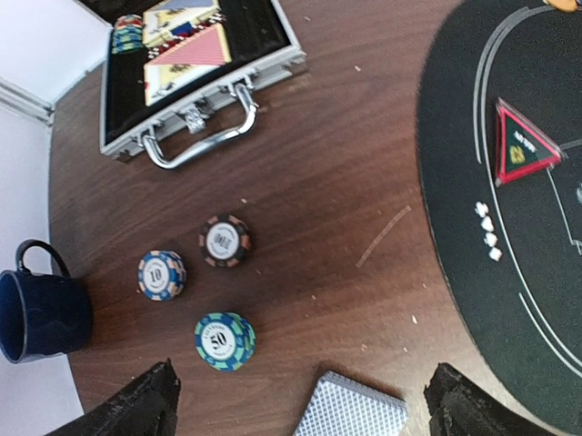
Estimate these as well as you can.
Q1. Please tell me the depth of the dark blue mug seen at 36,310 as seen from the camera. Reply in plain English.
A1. 19.2 centimeters, roughly.

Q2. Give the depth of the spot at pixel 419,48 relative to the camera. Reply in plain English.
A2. About 21.9 centimeters from the camera.

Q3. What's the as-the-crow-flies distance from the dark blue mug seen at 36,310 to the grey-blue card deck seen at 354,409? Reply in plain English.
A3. 26.8 centimeters or so.

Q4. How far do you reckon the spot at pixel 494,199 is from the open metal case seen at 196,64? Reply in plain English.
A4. roughly 26.9 centimeters

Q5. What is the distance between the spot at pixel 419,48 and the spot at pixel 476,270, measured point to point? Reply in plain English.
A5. About 18.7 centimeters.

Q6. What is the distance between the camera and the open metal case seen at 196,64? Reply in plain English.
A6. It's roughly 24.1 centimeters from the lens.

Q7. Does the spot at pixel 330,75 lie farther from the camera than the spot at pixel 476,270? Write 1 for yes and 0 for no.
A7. 1

